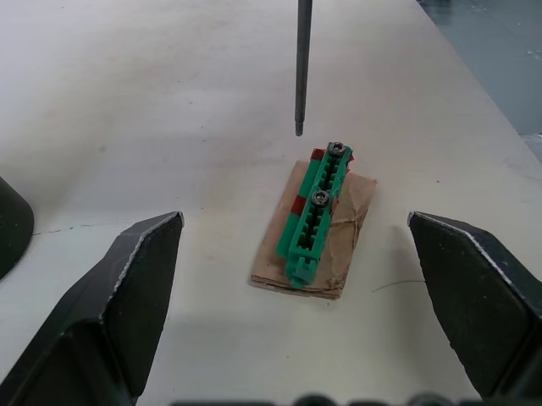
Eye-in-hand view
depth from camera for the point at (308,258)
Give it in centimeters. Digits only.

9.2

What is the depth value of the small green-topped block near (317,213) (centimeters)? Digits only.

10.0

what is distance between the small green-topped block near (317,213) and the point at (383,202)
Give it in centimeters. Digits only.

2.5

Is the point at (383,202) further back in the scene than the point at (122,265)? Return a boolean.

true

